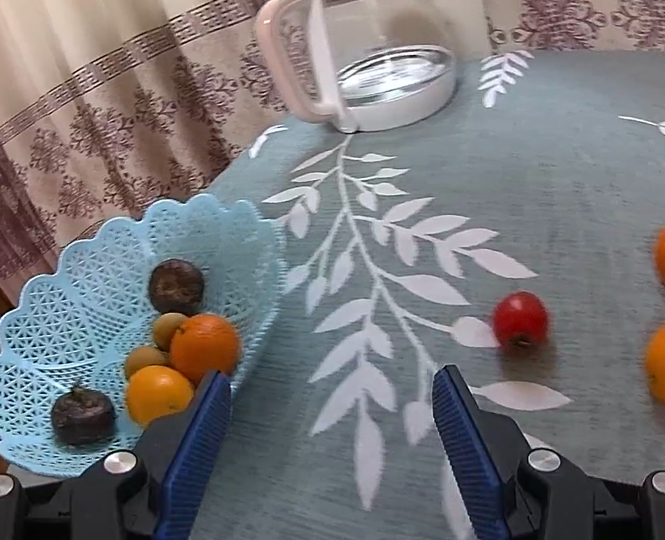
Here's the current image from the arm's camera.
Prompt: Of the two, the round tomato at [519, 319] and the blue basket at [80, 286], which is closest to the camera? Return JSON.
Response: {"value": "round tomato"}

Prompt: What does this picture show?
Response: A gripper is over a table with a patterned cloth, where there are a basket of mixed fruit, a small round red item, some orange items at the right edge and a clear jug with a pink handle.

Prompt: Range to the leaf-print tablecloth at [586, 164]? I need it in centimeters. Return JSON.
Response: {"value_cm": 27.5}

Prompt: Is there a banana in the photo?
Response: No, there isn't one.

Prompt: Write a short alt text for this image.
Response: Robot gripper above a table with a light blue basket of fruit and a red item lying on the cloth.

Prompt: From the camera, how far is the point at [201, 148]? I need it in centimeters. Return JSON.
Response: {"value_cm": 76.2}

